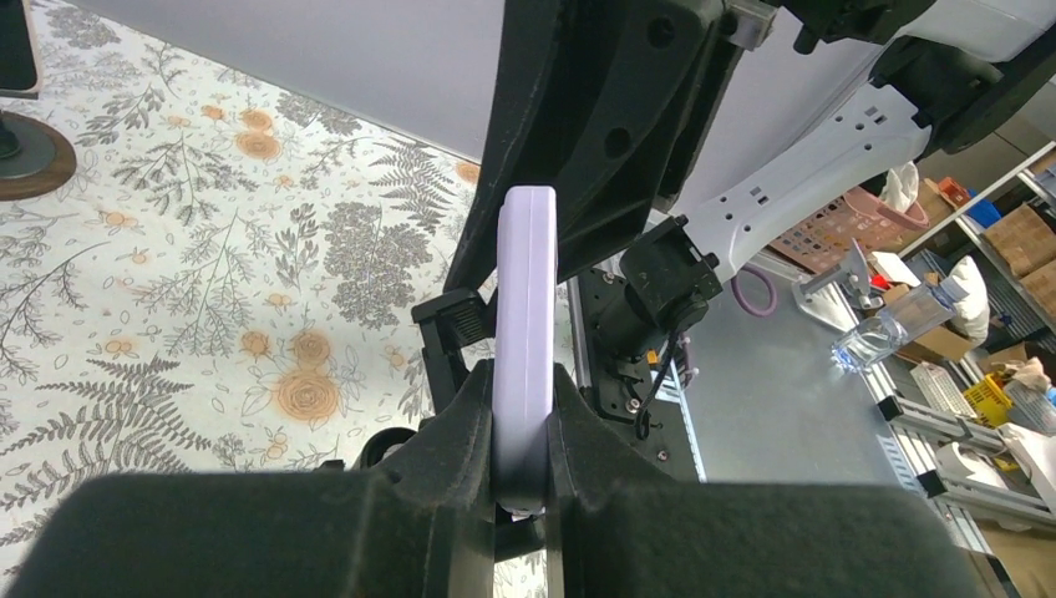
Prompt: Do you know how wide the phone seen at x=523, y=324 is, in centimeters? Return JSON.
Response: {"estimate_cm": 1.1}

